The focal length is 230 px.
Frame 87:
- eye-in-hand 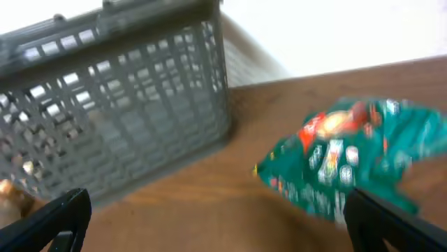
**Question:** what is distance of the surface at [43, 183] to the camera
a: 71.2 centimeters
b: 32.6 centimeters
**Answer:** b: 32.6 centimeters

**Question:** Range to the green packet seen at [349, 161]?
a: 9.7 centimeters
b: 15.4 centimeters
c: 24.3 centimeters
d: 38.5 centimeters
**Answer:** c: 24.3 centimeters

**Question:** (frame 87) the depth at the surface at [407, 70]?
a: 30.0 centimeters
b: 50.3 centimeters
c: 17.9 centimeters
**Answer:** b: 50.3 centimeters

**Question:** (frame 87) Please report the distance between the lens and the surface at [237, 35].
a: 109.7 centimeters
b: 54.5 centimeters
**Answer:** b: 54.5 centimeters

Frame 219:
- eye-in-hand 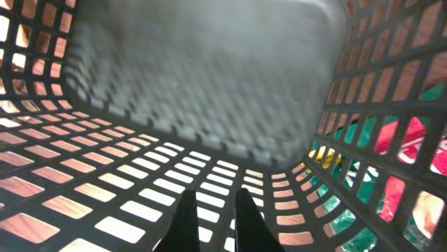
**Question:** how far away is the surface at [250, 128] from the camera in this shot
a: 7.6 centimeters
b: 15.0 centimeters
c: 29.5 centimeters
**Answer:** c: 29.5 centimeters

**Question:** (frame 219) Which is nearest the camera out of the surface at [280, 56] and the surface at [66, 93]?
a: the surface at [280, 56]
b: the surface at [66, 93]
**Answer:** a: the surface at [280, 56]

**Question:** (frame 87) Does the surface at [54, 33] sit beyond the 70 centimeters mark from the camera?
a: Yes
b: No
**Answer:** b: No

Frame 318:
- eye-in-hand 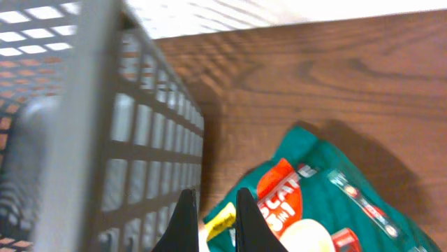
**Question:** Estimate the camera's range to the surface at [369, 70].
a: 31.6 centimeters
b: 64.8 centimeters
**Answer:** a: 31.6 centimeters

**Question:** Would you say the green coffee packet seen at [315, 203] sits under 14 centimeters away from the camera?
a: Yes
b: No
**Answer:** b: No

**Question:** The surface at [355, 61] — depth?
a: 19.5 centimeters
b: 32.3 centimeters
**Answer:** b: 32.3 centimeters

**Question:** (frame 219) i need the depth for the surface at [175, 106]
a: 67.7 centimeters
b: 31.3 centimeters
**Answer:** b: 31.3 centimeters

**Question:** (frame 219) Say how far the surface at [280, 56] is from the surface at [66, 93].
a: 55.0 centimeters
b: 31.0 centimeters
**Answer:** b: 31.0 centimeters

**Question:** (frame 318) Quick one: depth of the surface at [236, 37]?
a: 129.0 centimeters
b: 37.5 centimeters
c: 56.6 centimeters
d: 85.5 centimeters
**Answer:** b: 37.5 centimeters

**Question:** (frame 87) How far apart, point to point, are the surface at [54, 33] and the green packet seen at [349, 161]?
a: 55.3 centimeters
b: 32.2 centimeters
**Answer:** a: 55.3 centimeters

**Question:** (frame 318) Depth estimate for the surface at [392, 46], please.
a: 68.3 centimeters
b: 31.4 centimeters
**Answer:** b: 31.4 centimeters

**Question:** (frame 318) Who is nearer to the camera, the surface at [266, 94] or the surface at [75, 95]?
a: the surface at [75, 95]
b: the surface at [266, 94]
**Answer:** a: the surface at [75, 95]

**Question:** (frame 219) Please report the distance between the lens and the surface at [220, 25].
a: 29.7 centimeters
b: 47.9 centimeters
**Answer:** a: 29.7 centimeters

